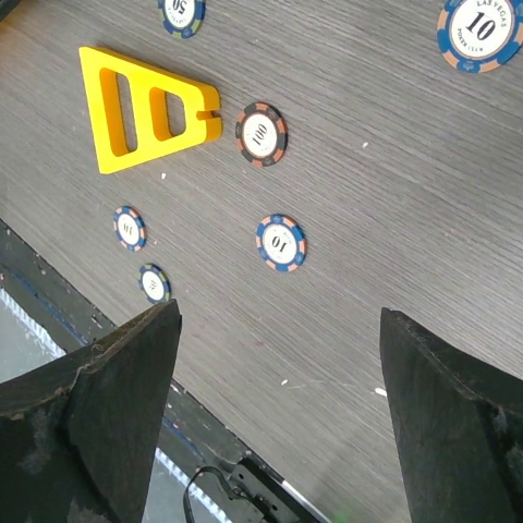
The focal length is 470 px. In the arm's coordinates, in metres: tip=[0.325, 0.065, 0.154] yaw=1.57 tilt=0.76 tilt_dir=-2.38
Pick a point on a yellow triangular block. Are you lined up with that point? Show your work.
Yellow triangular block: at (150, 81)
Spot straight below the gripper: (424, 218)
Gap right in the picture ≈ -0.191 m
Gap up in the picture ≈ 0.072 m
Picture right, in the arm's axes = (cos(yaw), sin(yaw)) = (cos(1.57), sin(1.57)) = (0.001, 1.000)
Picture up, in the arm's axes = (-sin(yaw), cos(yaw)) = (-1.000, 0.001)
Move = gap right × picture right + gap up × picture up = -0.191 × (0.001, 1.000) + 0.072 × (-1.000, 0.001) = (-0.072, -0.191) m
Goal = tip + move = (0.325, 0.065) + (-0.072, -0.191) = (0.253, -0.126) m
Distance to move = √((-0.072)² + (-0.191)²) = 0.204 m
Lined up (within 0.02 m)? 0.204 ≥ 0.02, so no
